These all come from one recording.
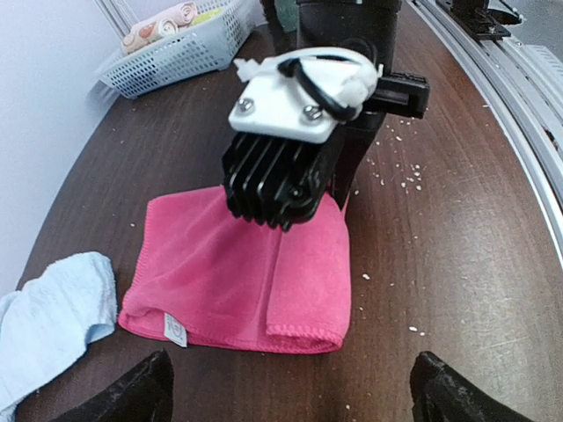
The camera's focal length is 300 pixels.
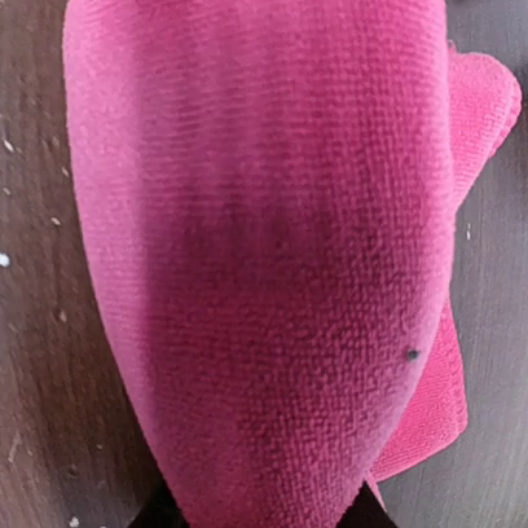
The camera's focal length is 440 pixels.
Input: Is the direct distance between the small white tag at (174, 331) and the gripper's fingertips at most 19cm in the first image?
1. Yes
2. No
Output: 1
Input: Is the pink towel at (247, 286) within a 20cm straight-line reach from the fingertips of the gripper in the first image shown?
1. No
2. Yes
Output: 2
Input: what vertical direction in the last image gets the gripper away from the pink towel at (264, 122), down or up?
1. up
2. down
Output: 2
